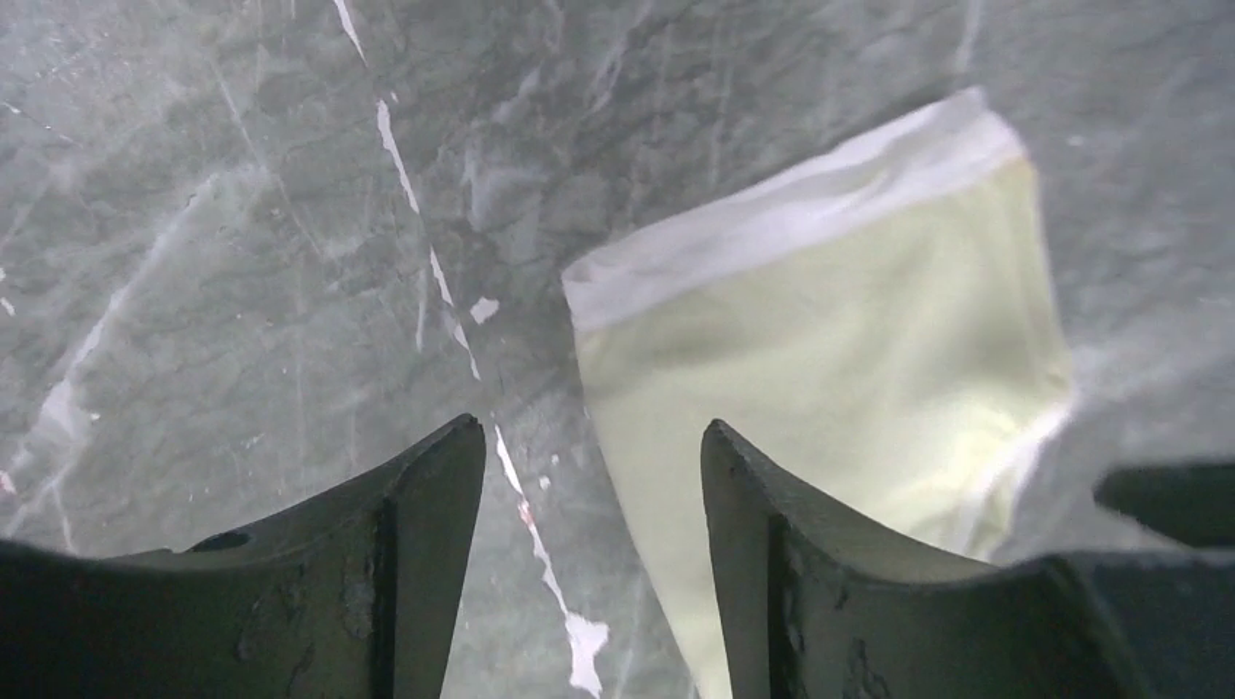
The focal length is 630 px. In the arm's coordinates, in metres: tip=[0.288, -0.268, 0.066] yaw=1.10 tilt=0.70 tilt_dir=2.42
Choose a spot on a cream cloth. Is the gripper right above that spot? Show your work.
Cream cloth: at (825, 312)
Going straight down, the gripper lands at: (563, 374)
Offset right in the picture ≈ 0.086 m
Offset up in the picture ≈ 0.018 m
Picture right, in the arm's axes = (cos(yaw), sin(yaw)) = (cos(1.10), sin(1.10)) = (0.454, 0.891)
Picture up, in the arm's axes = (-sin(yaw), cos(yaw)) = (-0.891, 0.454)
Move = offset right × picture right + offset up × picture up = 0.086 × (0.454, 0.891) + 0.018 × (-0.891, 0.454) = (0.023, 0.085) m
New position = tip + move = (0.288, -0.268) + (0.023, 0.085) = (0.311, -0.183) m
Length of the move = √(0.023² + 0.085²) = 0.088 m
Lined up (within 0.02 m)? 0.088 ≥ 0.02, so no
